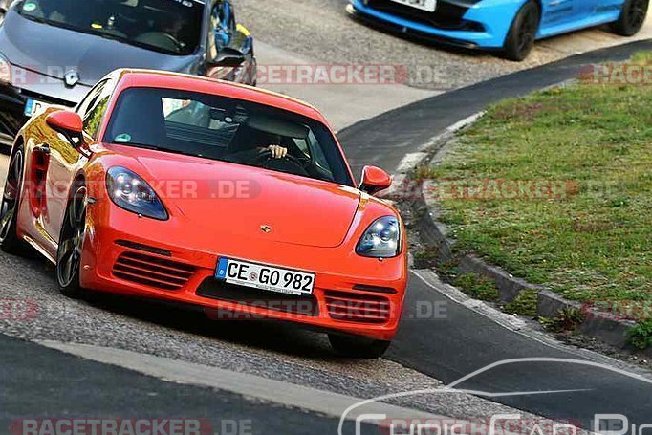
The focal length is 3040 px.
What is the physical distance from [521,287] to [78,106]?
3262mm

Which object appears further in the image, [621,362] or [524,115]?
[524,115]

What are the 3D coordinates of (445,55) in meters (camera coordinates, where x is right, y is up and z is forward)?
(1.62, 2.18, 40.93)

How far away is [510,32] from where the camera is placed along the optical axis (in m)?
40.7

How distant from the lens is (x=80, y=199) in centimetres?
1645

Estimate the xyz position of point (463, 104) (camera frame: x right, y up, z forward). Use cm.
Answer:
(165, 136, 3653)

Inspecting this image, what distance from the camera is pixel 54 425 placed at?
1071cm

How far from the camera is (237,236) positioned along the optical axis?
15.7m

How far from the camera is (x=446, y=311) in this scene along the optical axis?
2028cm

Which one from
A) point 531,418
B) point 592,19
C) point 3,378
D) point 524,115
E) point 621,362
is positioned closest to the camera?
point 3,378

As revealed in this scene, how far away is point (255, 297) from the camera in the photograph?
50.9ft

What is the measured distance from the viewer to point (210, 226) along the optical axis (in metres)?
15.7

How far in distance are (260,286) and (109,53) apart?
35.6 ft

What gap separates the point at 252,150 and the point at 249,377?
4.79 meters

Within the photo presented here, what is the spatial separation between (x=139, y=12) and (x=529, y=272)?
7521mm

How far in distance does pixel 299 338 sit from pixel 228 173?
3.90 feet

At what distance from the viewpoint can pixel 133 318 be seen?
1595 cm

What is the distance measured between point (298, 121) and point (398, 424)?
281 inches

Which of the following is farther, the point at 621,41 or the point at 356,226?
the point at 621,41

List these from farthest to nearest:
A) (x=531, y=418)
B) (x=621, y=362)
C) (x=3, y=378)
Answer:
(x=621, y=362) → (x=531, y=418) → (x=3, y=378)

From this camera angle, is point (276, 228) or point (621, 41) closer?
point (276, 228)

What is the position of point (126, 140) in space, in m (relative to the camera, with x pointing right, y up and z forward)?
(-1.16, 0.45, 17.63)

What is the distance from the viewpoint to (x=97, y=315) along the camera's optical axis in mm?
15298
